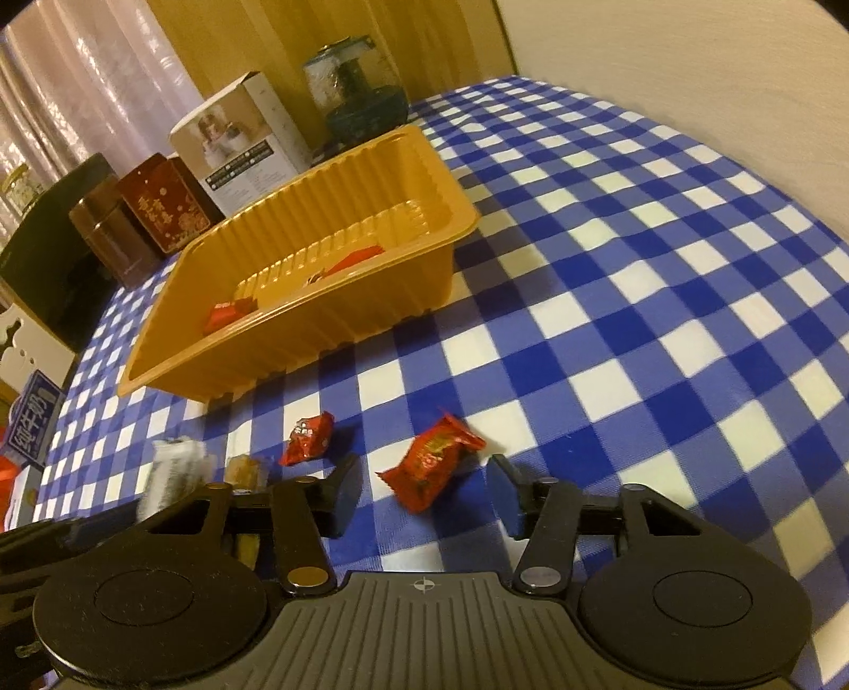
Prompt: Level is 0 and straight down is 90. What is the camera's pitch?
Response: ~45°

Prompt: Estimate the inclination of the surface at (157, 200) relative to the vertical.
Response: ~0°

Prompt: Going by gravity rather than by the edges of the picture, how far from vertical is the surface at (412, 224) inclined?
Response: ~88°

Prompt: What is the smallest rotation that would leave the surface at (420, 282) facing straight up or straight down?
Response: ~74°

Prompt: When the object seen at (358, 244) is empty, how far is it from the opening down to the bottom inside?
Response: ~0.061 m

